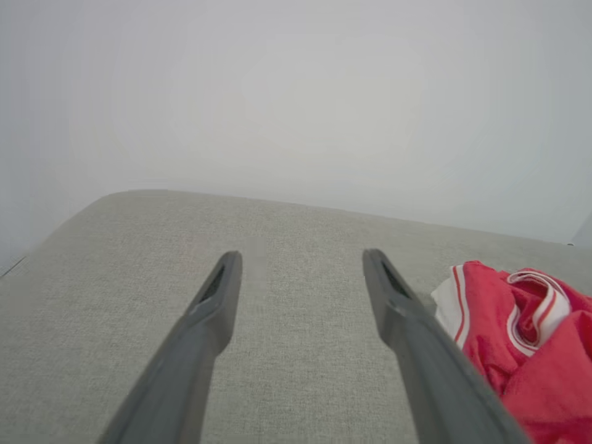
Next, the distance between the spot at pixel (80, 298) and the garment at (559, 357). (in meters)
0.392 meters

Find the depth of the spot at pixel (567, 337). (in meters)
0.201 meters

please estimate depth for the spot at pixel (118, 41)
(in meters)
0.484 meters

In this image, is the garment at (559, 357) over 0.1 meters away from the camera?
yes

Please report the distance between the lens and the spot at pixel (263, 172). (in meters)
0.618 meters

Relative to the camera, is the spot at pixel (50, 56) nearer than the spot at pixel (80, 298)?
no

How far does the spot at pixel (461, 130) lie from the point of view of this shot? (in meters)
0.577 meters

